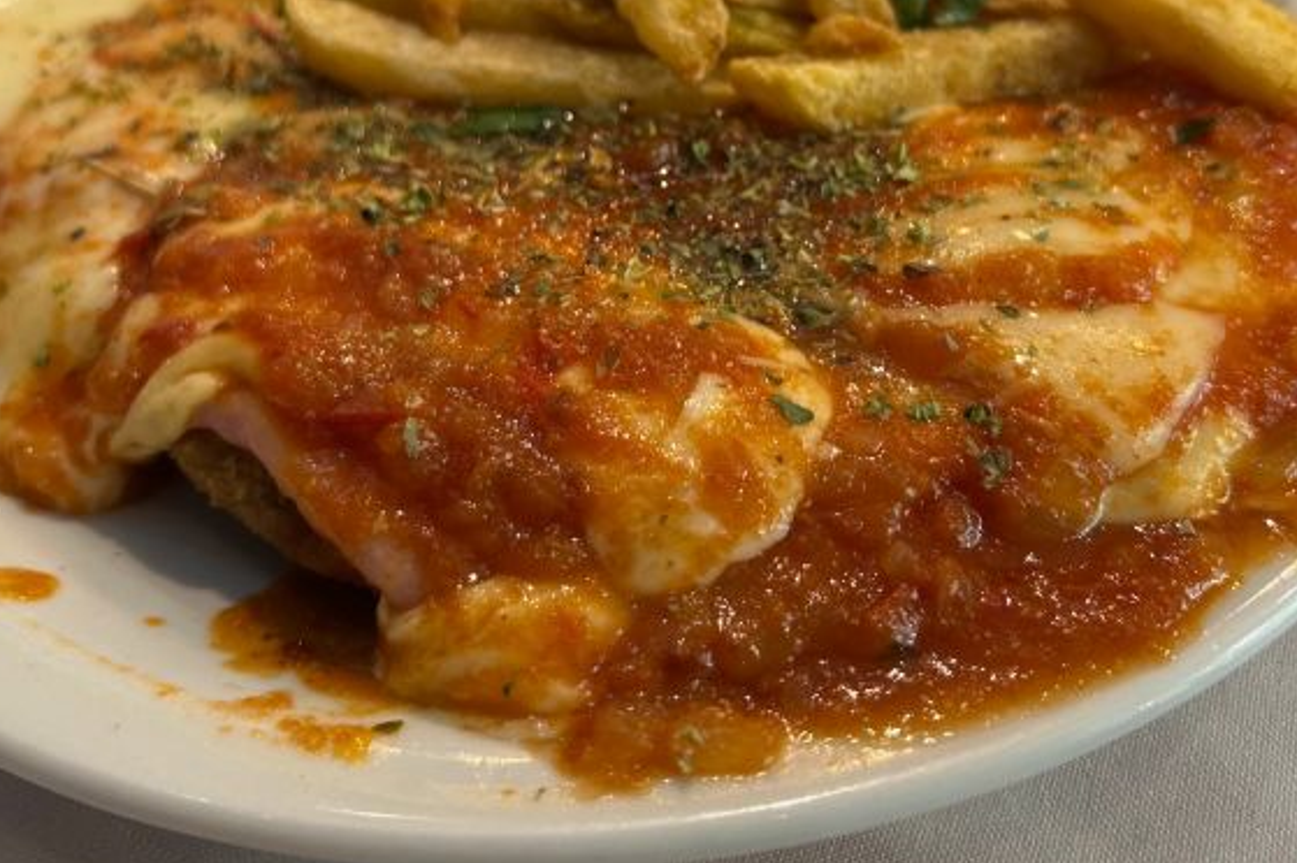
Q1. Guess the length of the green herb garnish at (509, 121).
A1. 1.8 centimetres

Q2. Estimate the distance from the camera to the green herb garnish at (509, 121).
A2. 33.2 centimetres

Q3. Roughly how far is the tomato sauce at (801, 249) from the green herb garnish at (509, 121) in the actual scene?
A3. 5.4 centimetres

